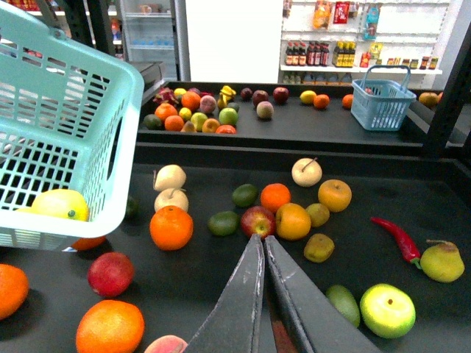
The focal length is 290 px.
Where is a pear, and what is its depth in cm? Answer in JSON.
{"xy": [441, 262], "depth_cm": 56.9}
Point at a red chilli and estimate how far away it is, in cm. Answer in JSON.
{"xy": [397, 237], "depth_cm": 68.1}
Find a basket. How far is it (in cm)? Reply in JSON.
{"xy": [73, 111], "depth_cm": 48.5}
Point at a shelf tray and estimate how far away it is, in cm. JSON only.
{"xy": [366, 134], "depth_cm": 127.1}
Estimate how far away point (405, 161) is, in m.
0.903
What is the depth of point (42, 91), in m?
0.452
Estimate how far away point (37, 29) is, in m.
0.391
